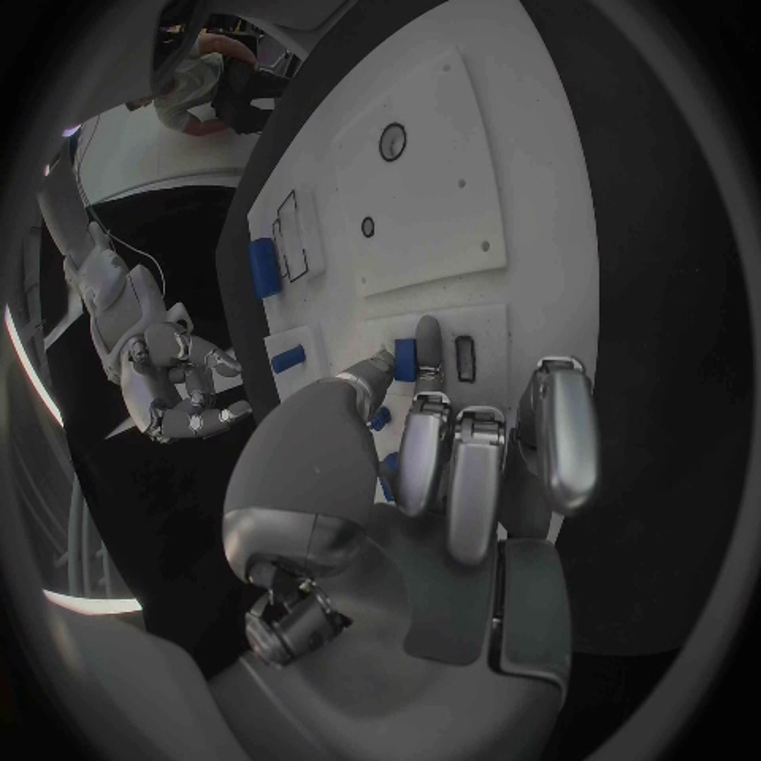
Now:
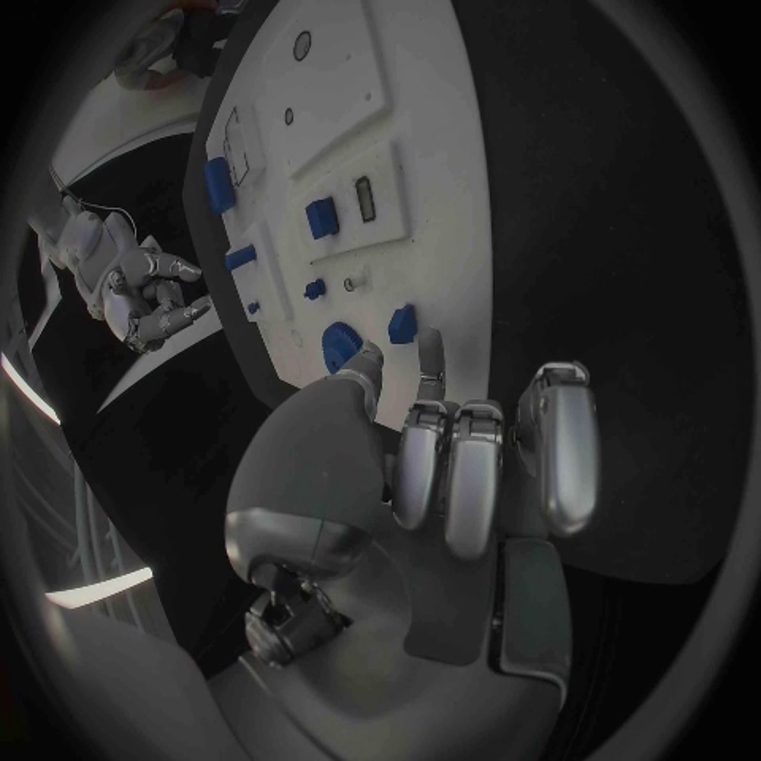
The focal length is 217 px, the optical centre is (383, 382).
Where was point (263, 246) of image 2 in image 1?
[316, 352]
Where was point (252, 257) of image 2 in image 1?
[301, 360]
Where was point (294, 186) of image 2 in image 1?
[364, 305]
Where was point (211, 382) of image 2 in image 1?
[225, 438]
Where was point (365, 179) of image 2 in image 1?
[470, 341]
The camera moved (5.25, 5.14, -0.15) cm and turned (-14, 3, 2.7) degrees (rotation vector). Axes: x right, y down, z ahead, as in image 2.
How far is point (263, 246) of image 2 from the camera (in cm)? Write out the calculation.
Same point in image 1: (316, 352)
Lens distortion: too large to triangulate
Depth ≈ 20.5 cm
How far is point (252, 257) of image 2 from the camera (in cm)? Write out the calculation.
Same point in image 1: (301, 360)
Lens distortion: too large to triangulate
Depth ≈ 21.6 cm
